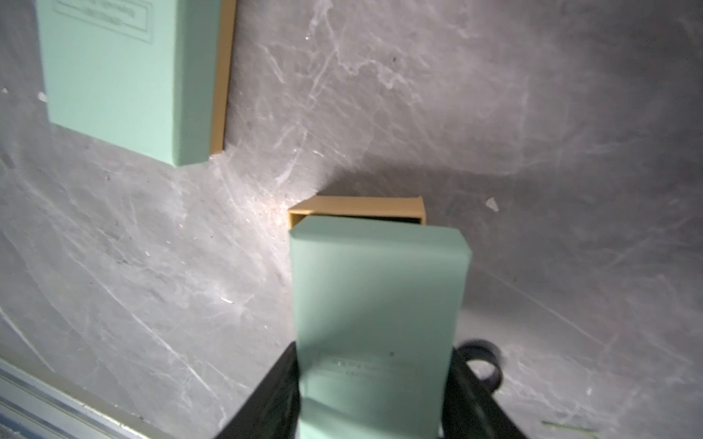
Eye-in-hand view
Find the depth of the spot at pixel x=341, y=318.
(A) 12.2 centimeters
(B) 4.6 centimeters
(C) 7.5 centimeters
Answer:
C
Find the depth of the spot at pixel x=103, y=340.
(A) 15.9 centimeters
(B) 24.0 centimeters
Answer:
A
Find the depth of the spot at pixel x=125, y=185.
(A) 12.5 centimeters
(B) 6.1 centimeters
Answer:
A
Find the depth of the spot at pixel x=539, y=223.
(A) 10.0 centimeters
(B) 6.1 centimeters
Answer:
A
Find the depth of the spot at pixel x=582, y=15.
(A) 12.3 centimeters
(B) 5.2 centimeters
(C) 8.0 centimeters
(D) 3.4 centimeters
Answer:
C
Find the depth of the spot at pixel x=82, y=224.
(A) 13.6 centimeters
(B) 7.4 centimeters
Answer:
A
